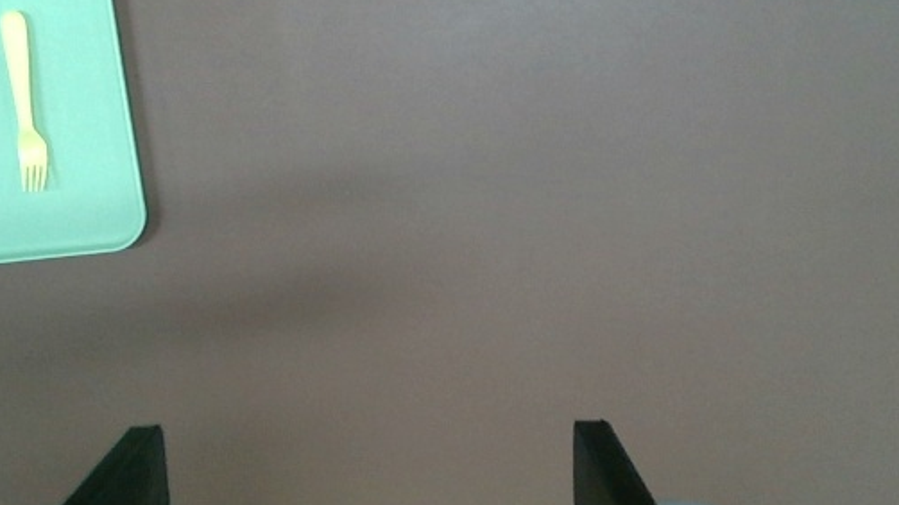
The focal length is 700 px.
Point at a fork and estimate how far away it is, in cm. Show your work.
Position in the image: (15, 38)
Opposite edges: (13, 10), (37, 190)
Apparent size = √((37 − 13)² + (190 − 10)²) = 182 px
Physical size ≈ 15.9 cm
Depth = focal length × physical size / apparent size = 700 × 15.9 / 182 = 61.2 cm
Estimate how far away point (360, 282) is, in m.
0.646
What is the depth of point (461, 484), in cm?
68.0
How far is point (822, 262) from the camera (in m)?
0.650
